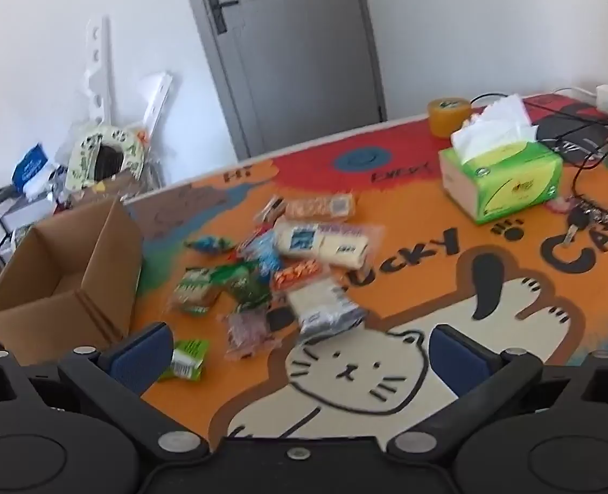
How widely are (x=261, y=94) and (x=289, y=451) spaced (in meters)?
2.092

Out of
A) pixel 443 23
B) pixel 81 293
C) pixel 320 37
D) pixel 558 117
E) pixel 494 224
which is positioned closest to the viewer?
pixel 81 293

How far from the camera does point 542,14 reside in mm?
702

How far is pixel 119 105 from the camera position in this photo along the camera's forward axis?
5.992 ft

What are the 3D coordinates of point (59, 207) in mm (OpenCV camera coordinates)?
(-1322, -204, 1878)

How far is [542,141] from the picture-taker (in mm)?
555

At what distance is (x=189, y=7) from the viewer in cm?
164.5

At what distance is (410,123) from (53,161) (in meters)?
2.011

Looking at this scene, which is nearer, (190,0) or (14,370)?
(14,370)

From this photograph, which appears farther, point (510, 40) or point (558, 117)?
point (510, 40)

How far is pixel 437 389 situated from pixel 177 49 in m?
1.959

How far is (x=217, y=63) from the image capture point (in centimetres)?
183.2

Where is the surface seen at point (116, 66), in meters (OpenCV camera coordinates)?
(-0.948, -0.901, 1.717)

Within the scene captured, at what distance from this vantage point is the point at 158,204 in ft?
2.191

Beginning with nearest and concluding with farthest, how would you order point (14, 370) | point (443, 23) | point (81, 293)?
point (14, 370)
point (81, 293)
point (443, 23)

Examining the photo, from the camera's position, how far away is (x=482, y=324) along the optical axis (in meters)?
0.325

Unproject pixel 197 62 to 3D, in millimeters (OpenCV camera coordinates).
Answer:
(-530, -919, 1807)

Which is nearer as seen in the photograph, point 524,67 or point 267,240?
point 267,240

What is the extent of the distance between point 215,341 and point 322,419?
0.466ft

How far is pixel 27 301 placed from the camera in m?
0.420

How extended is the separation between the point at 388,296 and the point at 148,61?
1882 mm

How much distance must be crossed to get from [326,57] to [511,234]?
5.917 feet

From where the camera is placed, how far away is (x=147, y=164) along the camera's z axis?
1836mm
